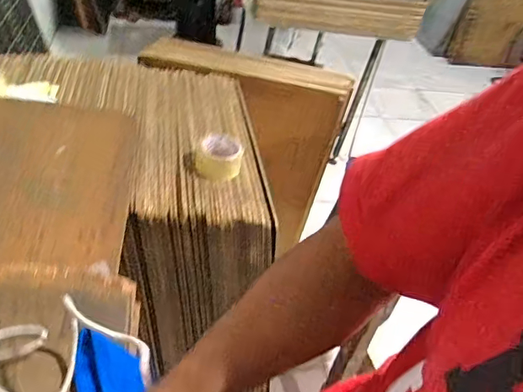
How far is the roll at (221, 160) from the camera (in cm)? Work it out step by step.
Edge pixels: (191, 154), (243, 154)
True size: about 10.9 cm
Size in the image = 243 - 191 = 52 px
Focal length: about 470 px
Distance = focal length * true size / size in the image = 470 * 10.9 / 52 = 98.5 cm
